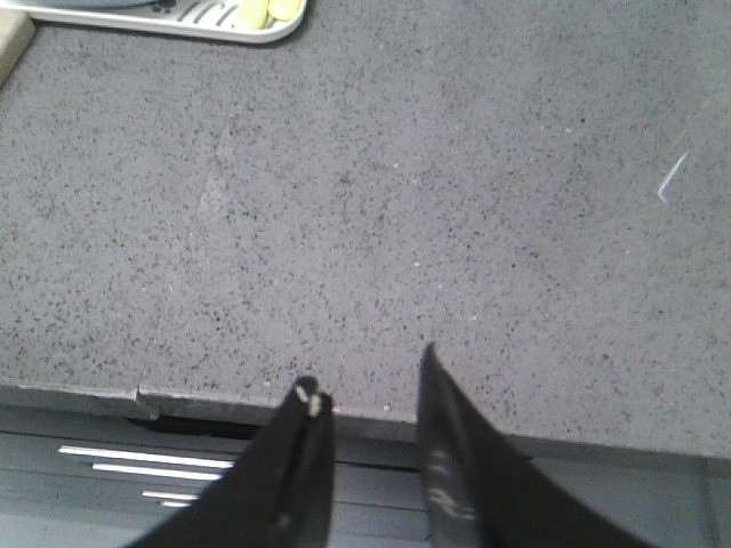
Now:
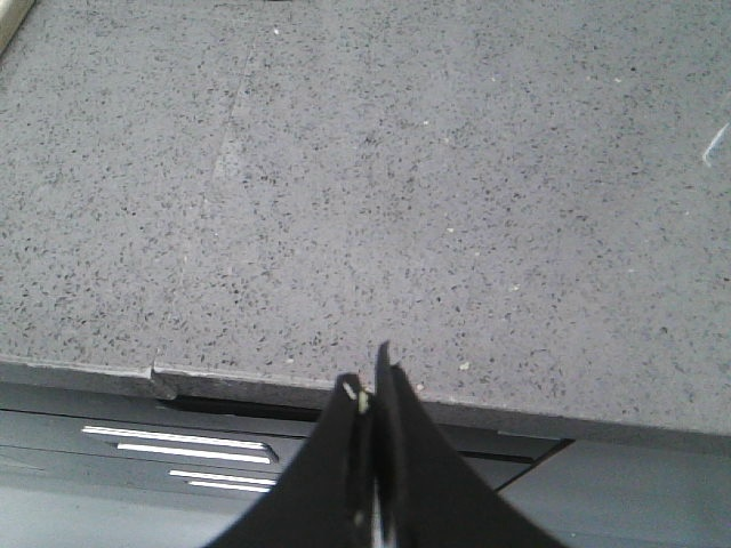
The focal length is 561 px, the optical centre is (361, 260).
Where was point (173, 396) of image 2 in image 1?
[155, 417]
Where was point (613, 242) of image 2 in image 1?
[562, 277]
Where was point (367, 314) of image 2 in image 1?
[339, 341]
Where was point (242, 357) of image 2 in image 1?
[223, 381]
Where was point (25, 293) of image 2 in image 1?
[18, 320]
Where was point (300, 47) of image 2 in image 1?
[281, 92]
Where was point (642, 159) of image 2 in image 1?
[588, 202]
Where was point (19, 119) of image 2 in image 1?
[14, 154]
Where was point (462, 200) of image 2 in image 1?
[427, 237]
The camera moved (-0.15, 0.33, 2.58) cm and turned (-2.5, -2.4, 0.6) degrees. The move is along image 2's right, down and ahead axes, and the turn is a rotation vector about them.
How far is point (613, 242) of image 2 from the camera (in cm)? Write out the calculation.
In image 1: (562, 277)
Lens distortion: small
Without the rotation = (562, 277) rotated by (2.5, 2.4, -0.6) degrees = (589, 250)
Disparity in x = 589 - 613 = -24 px
Pixels from centre = 589 - 361 = 228 px
Depth = (focal length · move right - pixels from centre · move ahead) / disparity = (561 · (-0.15) - 228 · 2.58) / (-24) = (-84.15 - 588.24) / (-24) = -672.39 / (-24) = 28.0 cm
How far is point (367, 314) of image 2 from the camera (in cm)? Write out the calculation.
In image 1: (339, 341)
Lens distortion: small
Without the rotation = (339, 341) rotated by (2.5, 2.4, -0.6) degrees = (363, 316)
Disparity in x = 363 - 367 = -4 px, too small to triangulate
Depth by eye ≈ 26.5 cm
